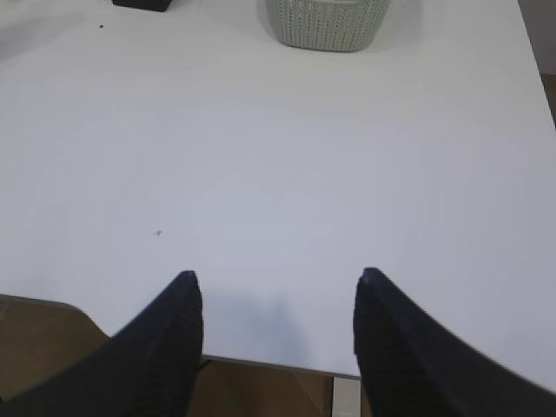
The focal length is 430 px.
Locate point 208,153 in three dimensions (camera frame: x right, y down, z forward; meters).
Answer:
(-0.072, -0.040, 0.435)

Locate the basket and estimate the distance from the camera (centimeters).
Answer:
[326, 21], 47.4 centimeters

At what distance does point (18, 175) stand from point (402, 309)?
0.43 m

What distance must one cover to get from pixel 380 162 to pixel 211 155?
172 millimetres

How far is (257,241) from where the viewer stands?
38.2 cm

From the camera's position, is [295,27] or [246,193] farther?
[295,27]

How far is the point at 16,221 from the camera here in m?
0.39

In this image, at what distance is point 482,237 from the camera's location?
0.39 meters

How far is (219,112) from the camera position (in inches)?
18.31

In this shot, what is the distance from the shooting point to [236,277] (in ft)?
1.20

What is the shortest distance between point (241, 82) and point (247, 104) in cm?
3.5

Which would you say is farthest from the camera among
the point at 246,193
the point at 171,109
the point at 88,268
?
the point at 171,109

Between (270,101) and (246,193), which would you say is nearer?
(246,193)

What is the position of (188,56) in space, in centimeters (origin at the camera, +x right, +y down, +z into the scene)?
(-11.0, -16.3, 51.2)

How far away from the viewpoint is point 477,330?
34.4 centimetres

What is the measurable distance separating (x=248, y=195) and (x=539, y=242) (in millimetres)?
267

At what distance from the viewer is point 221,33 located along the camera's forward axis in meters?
0.54

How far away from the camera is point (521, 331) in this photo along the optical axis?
34.4 centimetres
